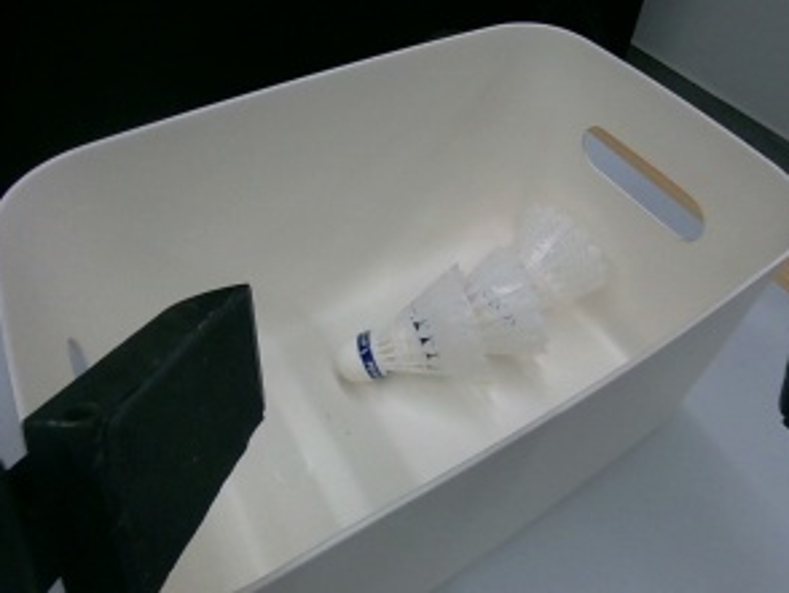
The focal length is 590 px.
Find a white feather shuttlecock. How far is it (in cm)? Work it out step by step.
Position in the image: (562, 256)
Edges: (534, 206), (581, 294)
Size in pixels = √((581 - 534)² + (294 - 206)²) = 100 px
Actual size ≈ 5.6 cm
Depth = focal length · actual size / size in pixels = 590 · 5.6 / 100 = 33.0 cm
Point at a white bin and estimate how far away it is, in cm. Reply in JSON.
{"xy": [347, 181], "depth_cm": 29.7}
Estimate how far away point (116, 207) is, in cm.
23.2
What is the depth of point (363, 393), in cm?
30.9
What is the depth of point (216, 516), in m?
0.258
